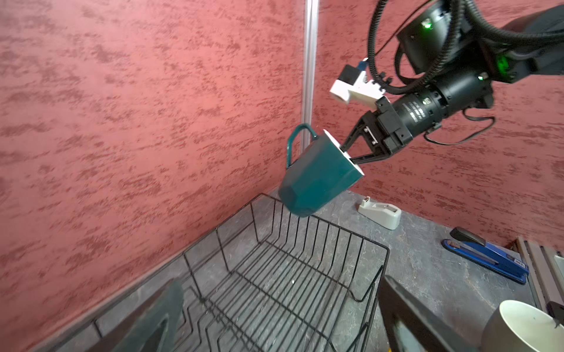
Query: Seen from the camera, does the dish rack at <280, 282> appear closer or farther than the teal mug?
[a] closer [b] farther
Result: [b]
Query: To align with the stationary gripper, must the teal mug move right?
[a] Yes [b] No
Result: [b]
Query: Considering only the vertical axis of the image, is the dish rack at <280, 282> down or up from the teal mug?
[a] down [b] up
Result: [a]
